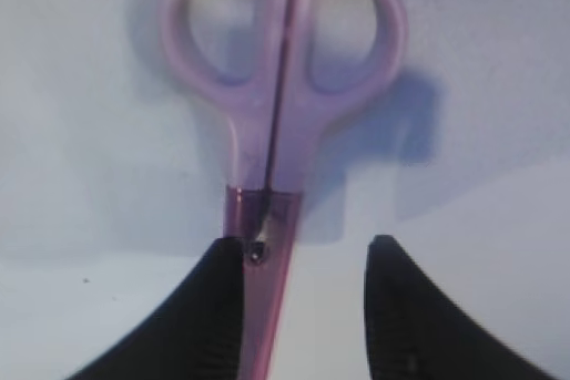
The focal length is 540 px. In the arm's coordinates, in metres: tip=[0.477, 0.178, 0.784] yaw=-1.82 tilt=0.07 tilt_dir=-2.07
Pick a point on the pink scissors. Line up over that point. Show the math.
Pink scissors: pixel (278, 113)
Going straight down, the gripper lands at: (300, 232)
Gap right in the picture ≈ -0.005 m
Gap up in the picture ≈ 0.033 m
Picture right, in the arm's axes = (cos(yaw), sin(yaw)) = (cos(-1.82), sin(-1.82)) = (-0.247, -0.969)
Picture up, in the arm's axes = (-sin(yaw), cos(yaw)) = (0.969, -0.247)
Move = gap right × picture right + gap up × picture up = -0.005 × (-0.247, -0.969) + 0.033 × (0.969, -0.247) = (0.033, -0.003) m
Goal = tip + move = (0.477, 0.178) + (0.033, -0.003) = (0.510, 0.175) m
Length of the move = √(0.033² + (-0.003)²) = 0.033 m
Already lined up (within 0.02 m)? 0.033 ≥ 0.02, so no
